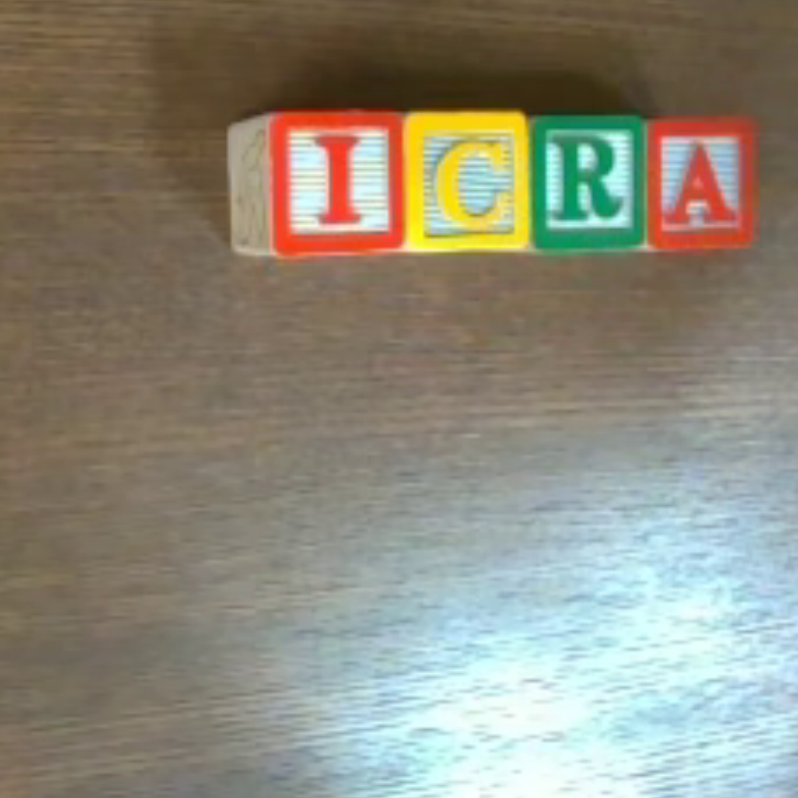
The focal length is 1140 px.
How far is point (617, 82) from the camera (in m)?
0.290
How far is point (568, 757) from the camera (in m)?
0.302
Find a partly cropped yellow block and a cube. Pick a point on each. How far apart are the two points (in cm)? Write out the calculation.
Partly cropped yellow block: pixel (460, 145), depth ~ 24.5 cm
Cube: pixel (701, 180), depth ~ 26.7 cm
Offset in the image plane ~ 6.1 cm
Depth offset = 26.7 - 24.5 = 2.2 cm
Total distance = sqrt(offset in the image plane**2 + depth offset**2) = sqrt(6.1**2 + 2.2**2) = 6.5 cm
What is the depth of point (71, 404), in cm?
25.5
